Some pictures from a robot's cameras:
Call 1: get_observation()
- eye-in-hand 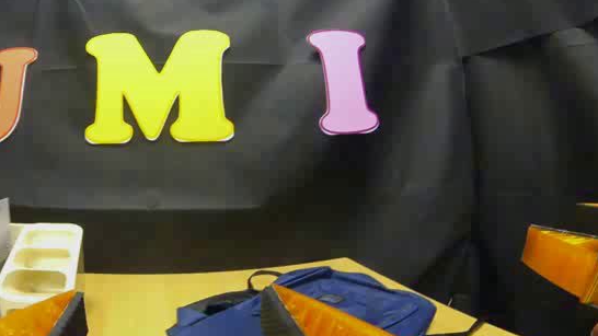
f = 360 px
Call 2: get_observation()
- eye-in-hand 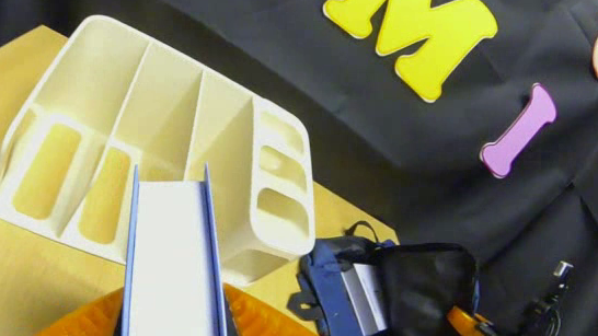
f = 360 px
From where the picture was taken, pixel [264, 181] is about 16 in away.
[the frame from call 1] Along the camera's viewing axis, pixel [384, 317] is 16 in out.
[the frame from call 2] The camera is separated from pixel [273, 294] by 19 in.
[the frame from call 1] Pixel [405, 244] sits 31 in from the camera.
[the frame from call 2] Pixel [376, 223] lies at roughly 38 in from the camera.
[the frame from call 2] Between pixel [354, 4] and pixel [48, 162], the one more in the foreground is pixel [48, 162].
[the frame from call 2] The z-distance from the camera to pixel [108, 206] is 14 in.
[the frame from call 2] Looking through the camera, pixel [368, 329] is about 22 in away.
